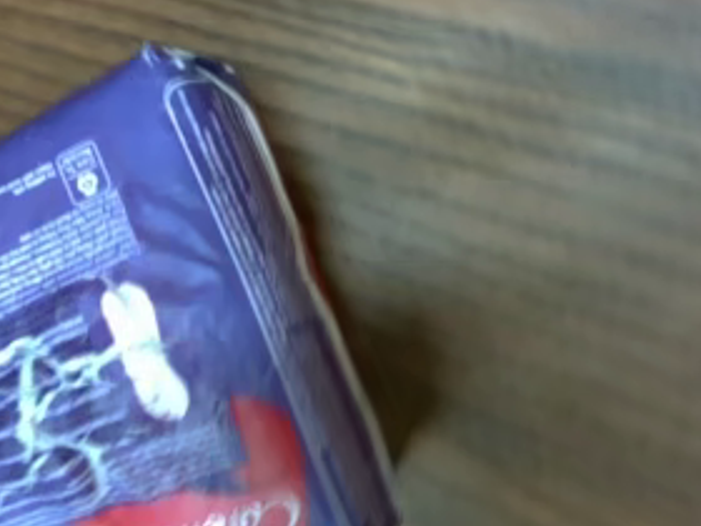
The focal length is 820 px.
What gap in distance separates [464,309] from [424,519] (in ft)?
0.19

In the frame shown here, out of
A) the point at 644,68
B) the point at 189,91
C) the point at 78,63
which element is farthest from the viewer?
the point at 78,63

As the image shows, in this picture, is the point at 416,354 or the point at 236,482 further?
the point at 416,354

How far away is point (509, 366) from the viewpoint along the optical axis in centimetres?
21.4

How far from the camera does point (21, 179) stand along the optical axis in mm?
166

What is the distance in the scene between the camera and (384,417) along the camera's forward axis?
8.65 inches

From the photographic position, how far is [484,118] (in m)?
0.21

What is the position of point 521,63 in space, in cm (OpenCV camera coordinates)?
(4.1, -4.8, 20.7)

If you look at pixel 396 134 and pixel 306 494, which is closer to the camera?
pixel 306 494

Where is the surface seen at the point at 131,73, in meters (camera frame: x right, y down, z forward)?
(-0.044, -0.038, 0.162)

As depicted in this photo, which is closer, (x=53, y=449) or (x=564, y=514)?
(x=53, y=449)

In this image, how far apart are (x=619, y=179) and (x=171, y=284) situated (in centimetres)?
11.2

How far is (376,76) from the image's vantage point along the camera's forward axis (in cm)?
21.2

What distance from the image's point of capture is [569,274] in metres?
0.21

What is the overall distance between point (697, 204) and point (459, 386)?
0.07 meters

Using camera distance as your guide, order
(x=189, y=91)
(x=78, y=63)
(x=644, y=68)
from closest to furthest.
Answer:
(x=189, y=91) < (x=644, y=68) < (x=78, y=63)

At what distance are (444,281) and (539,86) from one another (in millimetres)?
53

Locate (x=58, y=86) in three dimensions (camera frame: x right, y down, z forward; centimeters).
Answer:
(-8.3, -5.0, 22.6)

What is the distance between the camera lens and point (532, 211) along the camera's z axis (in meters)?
0.21

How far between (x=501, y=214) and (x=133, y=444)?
107 millimetres

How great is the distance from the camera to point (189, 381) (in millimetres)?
166

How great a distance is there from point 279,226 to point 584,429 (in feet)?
0.32

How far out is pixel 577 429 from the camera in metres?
0.21
